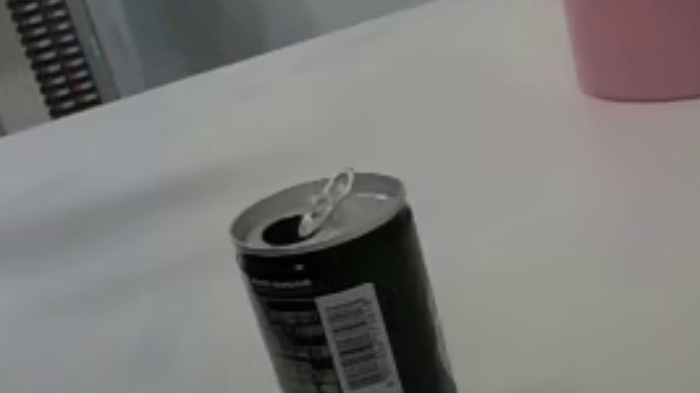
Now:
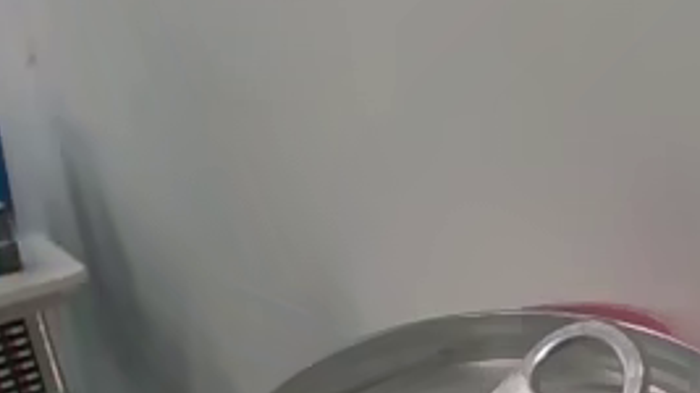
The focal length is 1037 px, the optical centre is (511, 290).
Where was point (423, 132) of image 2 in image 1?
out of view
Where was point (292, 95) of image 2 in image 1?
out of view
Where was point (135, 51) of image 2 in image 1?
out of view
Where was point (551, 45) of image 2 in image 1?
out of view
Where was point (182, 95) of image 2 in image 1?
out of view
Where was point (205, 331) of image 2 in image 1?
out of view
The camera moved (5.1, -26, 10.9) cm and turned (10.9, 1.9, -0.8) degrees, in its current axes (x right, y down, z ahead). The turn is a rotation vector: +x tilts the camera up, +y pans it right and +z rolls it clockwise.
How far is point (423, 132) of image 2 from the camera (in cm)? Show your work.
Match in image 1: out of view, so can't triangulate
Estimated depth ~ 80.9 cm
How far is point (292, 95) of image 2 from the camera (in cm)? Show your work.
Match in image 1: out of view, so can't triangulate
Estimated depth ~ 101.0 cm
